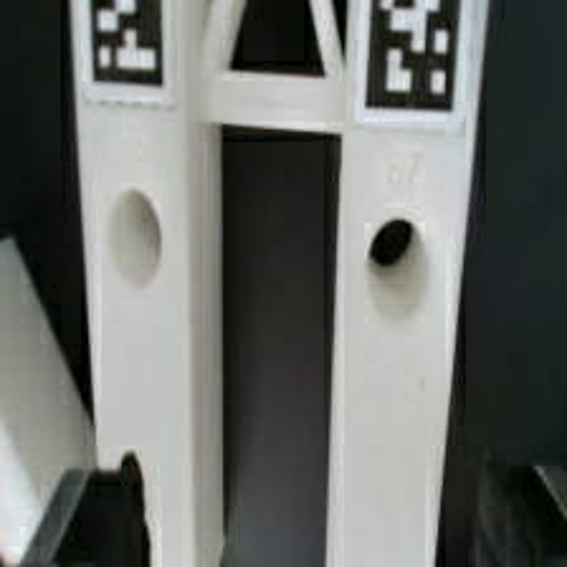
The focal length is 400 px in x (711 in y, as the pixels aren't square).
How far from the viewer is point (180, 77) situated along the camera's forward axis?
0.10 metres

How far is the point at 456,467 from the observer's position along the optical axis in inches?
5.55

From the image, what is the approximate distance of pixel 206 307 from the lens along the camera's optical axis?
0.410 ft

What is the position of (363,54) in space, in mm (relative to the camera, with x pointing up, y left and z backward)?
(30, -18, -96)

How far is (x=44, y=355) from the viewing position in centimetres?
14.7

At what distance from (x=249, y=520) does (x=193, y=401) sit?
0.173ft

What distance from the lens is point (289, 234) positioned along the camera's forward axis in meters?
0.14

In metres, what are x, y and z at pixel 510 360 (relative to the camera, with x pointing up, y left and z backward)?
(-0.015, -0.074, -0.133)

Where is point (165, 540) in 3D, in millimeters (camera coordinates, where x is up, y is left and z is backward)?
(-45, 37, -122)

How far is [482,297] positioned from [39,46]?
0.514 ft

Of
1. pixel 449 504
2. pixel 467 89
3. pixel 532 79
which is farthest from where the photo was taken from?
pixel 449 504

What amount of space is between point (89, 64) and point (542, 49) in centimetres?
12.8

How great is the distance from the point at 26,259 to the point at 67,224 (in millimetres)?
20

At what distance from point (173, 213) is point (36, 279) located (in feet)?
0.26

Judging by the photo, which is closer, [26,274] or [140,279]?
[140,279]

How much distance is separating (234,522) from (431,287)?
9.6cm

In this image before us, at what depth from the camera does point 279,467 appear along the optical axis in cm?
15.1

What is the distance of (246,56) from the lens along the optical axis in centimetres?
12.9

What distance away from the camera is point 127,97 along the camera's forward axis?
0.10 meters

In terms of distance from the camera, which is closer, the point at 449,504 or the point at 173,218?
the point at 173,218

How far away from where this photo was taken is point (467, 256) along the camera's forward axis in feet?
0.42

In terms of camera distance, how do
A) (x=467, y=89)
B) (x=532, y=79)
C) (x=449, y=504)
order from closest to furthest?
(x=467, y=89), (x=532, y=79), (x=449, y=504)

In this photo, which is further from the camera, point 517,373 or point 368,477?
point 517,373
